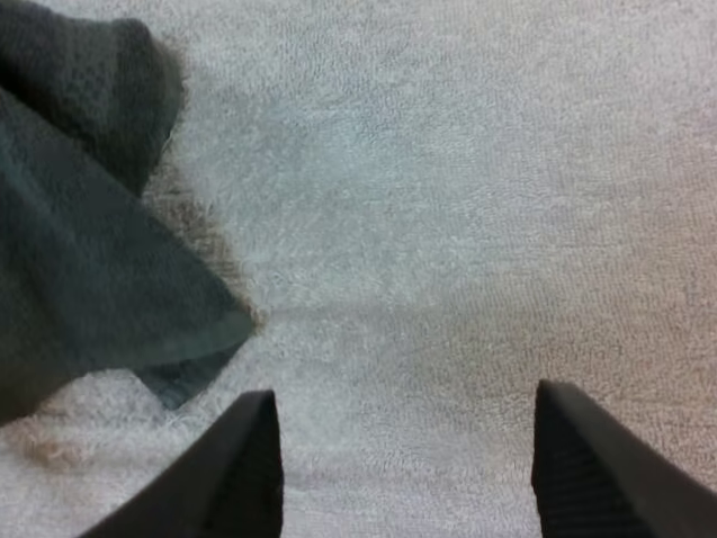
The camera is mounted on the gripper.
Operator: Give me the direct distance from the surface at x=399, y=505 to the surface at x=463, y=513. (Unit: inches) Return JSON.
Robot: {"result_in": 1.1}
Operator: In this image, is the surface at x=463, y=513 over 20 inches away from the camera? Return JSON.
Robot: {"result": false}
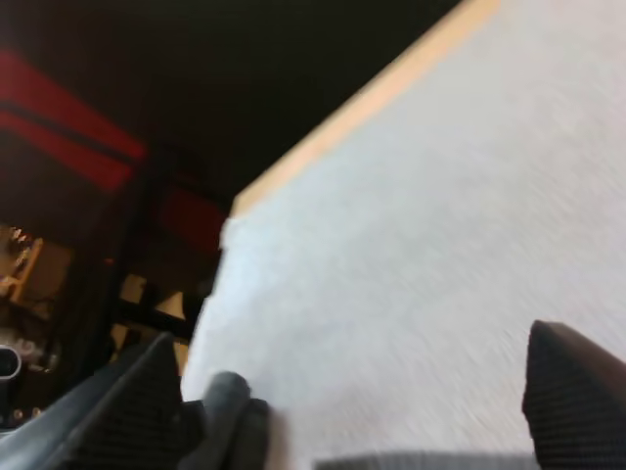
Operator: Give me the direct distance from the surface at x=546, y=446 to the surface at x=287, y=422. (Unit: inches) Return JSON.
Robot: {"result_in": 15.1}
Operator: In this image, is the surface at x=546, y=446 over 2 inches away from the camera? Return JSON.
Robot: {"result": true}
